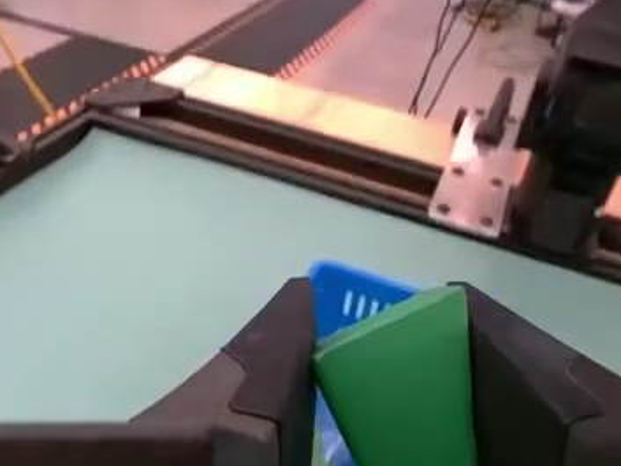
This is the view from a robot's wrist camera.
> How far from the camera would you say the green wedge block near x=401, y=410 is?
approximately 0.084 m
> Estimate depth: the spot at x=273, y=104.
approximately 0.515 m
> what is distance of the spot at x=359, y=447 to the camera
approximately 0.084 m
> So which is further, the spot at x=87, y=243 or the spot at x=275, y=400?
the spot at x=87, y=243
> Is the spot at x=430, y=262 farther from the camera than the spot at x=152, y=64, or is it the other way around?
the spot at x=152, y=64
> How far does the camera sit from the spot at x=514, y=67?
approximately 2.911 m
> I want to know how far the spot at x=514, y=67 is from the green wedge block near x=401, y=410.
approximately 3.145 m
